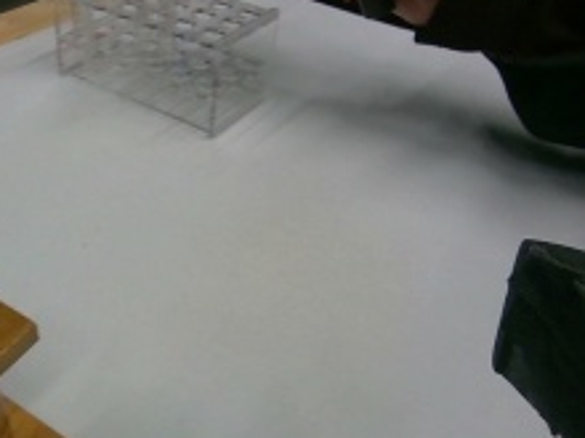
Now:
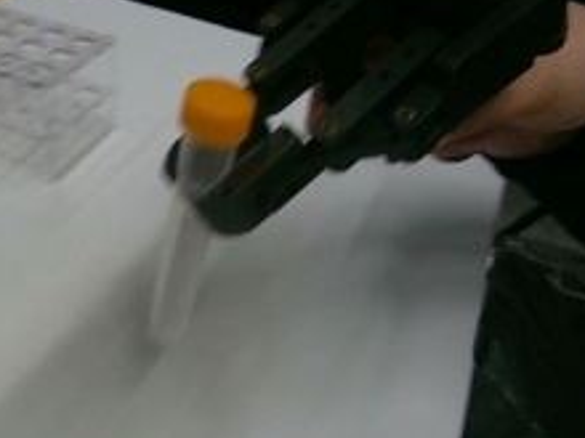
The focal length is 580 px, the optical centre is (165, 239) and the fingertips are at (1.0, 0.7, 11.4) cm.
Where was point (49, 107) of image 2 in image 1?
[214, 70]
